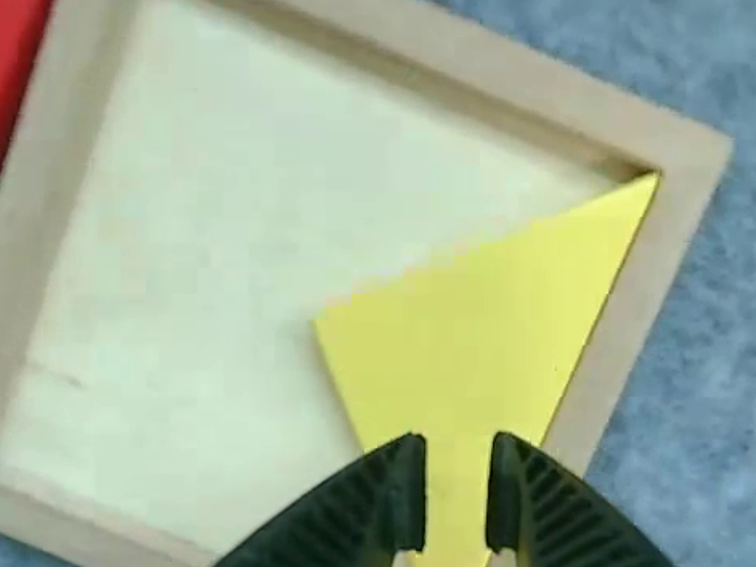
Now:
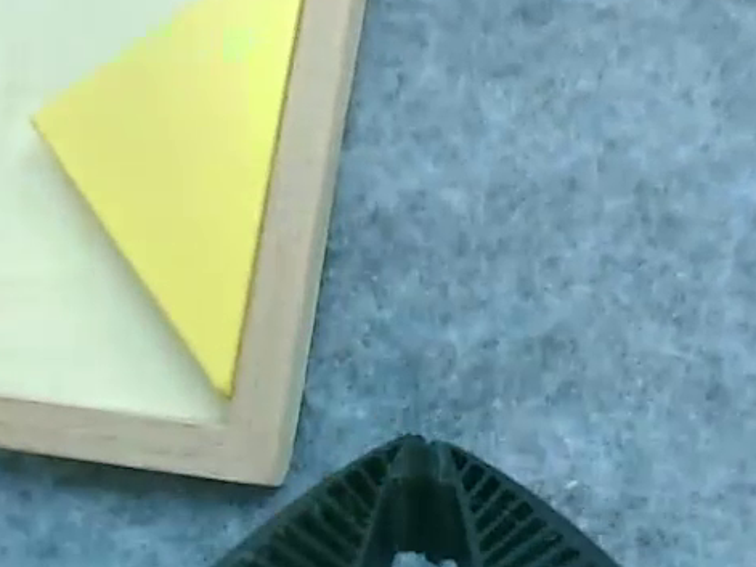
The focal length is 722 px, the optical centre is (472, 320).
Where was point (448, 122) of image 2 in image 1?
[717, 419]
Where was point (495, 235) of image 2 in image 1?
[727, 541]
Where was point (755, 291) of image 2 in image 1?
out of view
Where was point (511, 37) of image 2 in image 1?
out of view
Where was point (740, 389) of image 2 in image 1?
out of view
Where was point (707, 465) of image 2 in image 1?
out of view
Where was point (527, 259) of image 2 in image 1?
out of view
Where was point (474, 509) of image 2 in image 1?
on the gripper
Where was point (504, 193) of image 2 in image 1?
[749, 505]
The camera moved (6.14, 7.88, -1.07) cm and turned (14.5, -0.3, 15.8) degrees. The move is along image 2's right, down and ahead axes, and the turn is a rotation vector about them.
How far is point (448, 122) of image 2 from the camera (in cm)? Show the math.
In image 1: (717, 419)
Lens distortion: small
Corrected for the turn = (717, 419) rotated by (-14.5, 0.3, -15.8) degrees = (780, 536)
Disparity in y = 536 − 122 = 414 px
Pixels from centre = 536 − 320 = 216 px
Depth = (focal length × move down − pixels from centre × move ahead) / disparity = (722 × 7.88 − 216 × (-1.07)) / 414 = (5689.36 − (-231.12)) / 414 = 5920.48 / 414 = 14.3 cm
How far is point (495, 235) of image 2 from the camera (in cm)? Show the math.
In image 1: (727, 541)
Lens distortion: small
Corrected for the turn = (727, 541) rotated by (-14.5, 0.3, -15.8) degrees = (841, 669)
Disparity in y = 669 − 235 = 434 px
Pixels from centre = 669 − 320 = 349 px
Depth = (focal length × move down − pixels from centre × move ahead) / disparity = (722 × 7.88 − 349 × (-1.07)) / 434 = (5689.36 − (-373.43)) / 434 = 6062.79 / 434 = 14.0 cm
